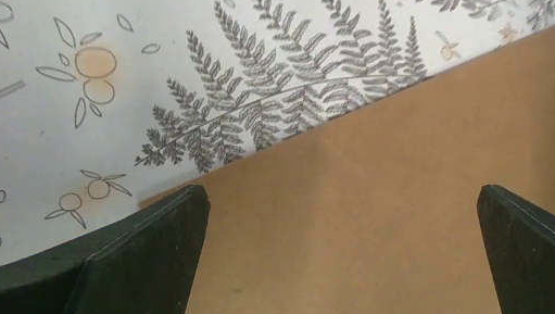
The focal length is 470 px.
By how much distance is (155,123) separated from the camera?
17.8 cm

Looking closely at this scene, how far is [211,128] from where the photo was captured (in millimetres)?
187

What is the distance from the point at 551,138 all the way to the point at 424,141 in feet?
0.399

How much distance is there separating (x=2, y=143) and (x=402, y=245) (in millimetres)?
167

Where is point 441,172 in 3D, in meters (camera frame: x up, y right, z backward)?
(-0.008, 0.088, -0.242)

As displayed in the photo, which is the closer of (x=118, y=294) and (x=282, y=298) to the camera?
(x=118, y=294)

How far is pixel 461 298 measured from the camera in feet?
0.790

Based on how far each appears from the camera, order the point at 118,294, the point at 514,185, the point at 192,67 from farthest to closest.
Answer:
the point at 514,185 > the point at 192,67 > the point at 118,294

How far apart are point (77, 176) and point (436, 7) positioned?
0.655 feet

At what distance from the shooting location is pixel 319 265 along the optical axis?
204 millimetres

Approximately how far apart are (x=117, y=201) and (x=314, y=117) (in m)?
0.087

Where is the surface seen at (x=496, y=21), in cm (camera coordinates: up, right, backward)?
(8.7, 14.0, -27.7)

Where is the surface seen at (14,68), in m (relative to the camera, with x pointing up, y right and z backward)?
(0.028, -0.082, -0.160)

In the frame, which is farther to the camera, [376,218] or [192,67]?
[376,218]

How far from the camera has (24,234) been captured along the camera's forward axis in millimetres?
158

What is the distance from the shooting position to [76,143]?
16.6cm

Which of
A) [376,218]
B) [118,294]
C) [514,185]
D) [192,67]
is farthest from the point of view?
[514,185]

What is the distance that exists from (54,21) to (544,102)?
0.285 m

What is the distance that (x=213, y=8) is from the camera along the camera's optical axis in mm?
192

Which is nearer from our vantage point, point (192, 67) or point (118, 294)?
point (118, 294)

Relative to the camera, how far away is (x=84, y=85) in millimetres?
169

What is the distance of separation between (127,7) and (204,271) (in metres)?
0.101

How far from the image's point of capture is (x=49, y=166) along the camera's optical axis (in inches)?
6.39
